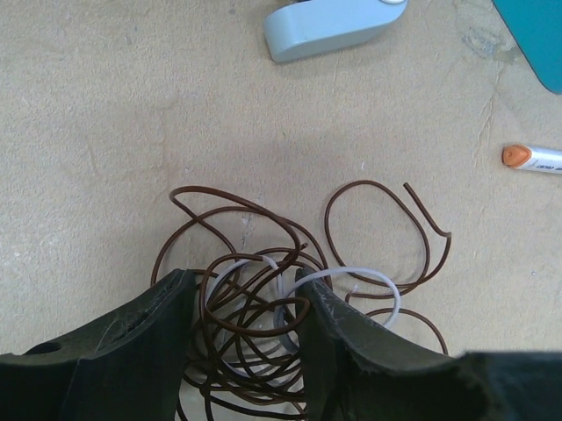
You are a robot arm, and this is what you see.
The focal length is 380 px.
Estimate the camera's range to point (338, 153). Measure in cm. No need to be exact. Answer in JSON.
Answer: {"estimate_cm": 18}
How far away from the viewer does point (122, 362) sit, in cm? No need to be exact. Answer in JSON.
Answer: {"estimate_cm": 7}
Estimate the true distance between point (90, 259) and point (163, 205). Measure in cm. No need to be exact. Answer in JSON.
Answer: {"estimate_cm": 3}
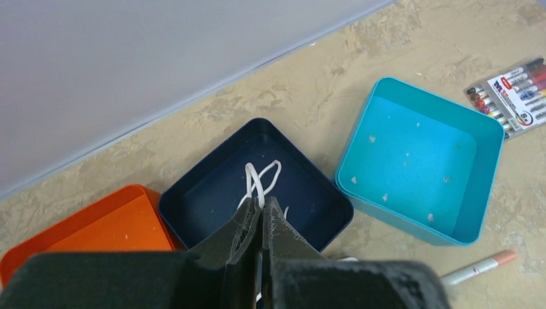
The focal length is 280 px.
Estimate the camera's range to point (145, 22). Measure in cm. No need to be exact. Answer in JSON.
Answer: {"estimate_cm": 30}
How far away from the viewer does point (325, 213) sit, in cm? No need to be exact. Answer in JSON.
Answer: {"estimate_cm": 39}
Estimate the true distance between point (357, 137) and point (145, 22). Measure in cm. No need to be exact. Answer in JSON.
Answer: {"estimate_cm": 32}
